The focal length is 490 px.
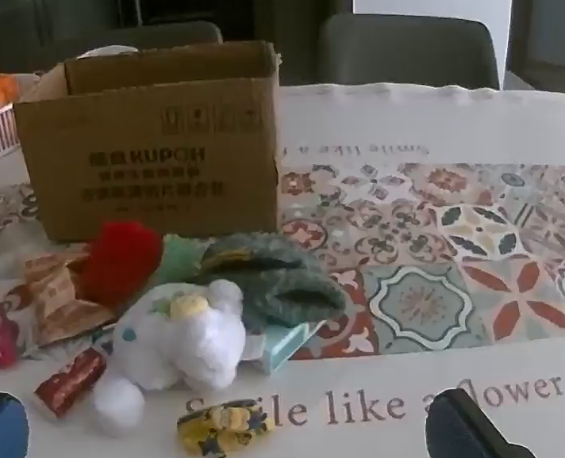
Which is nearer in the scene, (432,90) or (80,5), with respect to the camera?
(432,90)

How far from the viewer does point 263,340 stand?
0.320 meters

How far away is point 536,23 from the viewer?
8.799 feet

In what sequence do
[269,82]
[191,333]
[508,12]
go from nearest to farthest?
[191,333] → [269,82] → [508,12]

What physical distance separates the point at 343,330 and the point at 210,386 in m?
0.116

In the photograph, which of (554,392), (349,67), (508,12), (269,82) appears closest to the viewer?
(554,392)

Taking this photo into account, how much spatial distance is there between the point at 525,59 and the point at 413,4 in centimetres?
195.0

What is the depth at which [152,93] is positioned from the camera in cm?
37.8

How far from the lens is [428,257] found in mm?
440

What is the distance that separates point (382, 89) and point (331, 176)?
1.073ft

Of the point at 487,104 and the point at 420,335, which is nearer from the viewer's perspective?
the point at 420,335

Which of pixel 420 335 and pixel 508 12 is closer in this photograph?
pixel 420 335

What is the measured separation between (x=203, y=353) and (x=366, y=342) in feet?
0.444

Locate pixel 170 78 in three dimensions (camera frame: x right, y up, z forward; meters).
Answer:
(-0.120, 0.168, 0.512)

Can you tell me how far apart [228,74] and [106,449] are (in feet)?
1.294

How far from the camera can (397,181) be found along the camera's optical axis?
55.4 cm

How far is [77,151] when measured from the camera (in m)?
0.403

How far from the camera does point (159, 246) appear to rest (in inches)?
14.37

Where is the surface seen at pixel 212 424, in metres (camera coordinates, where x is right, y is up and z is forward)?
(-0.040, -0.115, 0.269)

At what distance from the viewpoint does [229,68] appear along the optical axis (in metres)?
0.510

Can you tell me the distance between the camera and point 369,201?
0.521 metres

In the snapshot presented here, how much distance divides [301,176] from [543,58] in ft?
10.005

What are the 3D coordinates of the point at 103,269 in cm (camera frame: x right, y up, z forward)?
(-13.6, -3.0, 35.4)
